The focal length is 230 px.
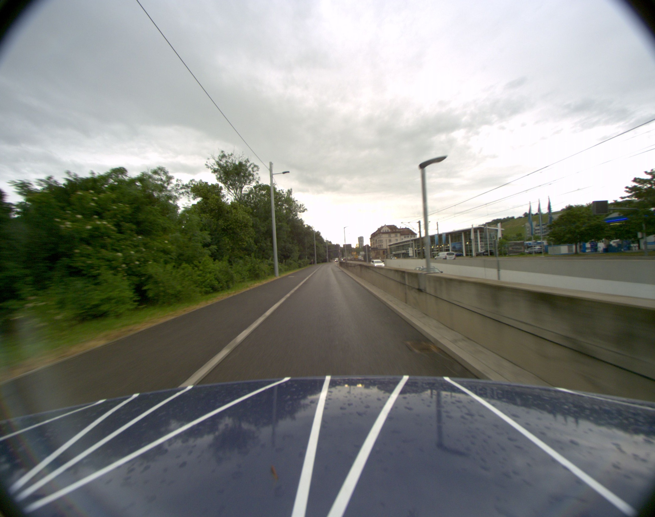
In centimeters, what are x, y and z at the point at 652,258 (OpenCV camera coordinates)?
(3343, -30, 2376)

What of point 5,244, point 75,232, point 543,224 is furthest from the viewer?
point 543,224

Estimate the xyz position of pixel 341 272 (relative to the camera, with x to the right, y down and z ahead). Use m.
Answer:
(1.50, 1.35, 26.39)

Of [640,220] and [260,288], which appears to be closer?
[260,288]

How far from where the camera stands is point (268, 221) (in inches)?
1460

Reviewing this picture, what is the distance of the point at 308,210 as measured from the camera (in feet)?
178

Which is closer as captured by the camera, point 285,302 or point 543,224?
point 285,302

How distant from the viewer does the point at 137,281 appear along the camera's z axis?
9.72 metres

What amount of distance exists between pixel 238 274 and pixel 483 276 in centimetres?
1847

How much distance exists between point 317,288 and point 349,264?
12.1m

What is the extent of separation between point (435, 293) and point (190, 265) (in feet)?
41.8

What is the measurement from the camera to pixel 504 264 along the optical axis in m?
15.2

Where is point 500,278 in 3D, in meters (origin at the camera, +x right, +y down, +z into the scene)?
(11.62, 1.19, 15.59)

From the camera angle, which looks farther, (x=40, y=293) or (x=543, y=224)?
(x=543, y=224)

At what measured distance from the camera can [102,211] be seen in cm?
979

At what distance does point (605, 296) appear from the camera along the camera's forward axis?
971 centimetres

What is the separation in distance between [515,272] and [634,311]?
5665 mm

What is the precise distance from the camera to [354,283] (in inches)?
607

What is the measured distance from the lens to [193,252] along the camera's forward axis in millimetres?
12985

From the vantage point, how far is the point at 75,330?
6.67 metres

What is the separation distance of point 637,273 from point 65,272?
20.1m

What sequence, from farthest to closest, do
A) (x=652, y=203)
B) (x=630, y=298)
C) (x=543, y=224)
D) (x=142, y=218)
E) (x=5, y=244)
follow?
(x=543, y=224) → (x=652, y=203) → (x=142, y=218) → (x=630, y=298) → (x=5, y=244)

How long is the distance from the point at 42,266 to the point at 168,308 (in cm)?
366
